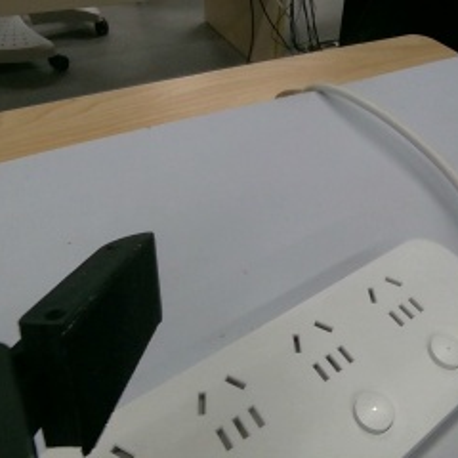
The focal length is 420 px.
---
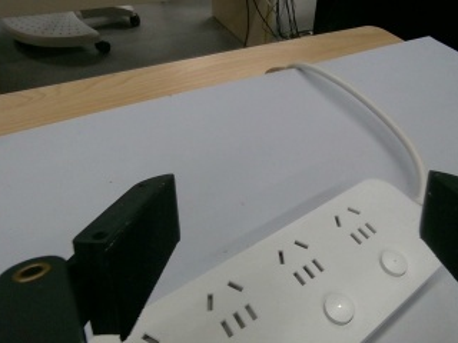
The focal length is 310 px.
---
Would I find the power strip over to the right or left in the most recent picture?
right

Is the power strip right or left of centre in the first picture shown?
right

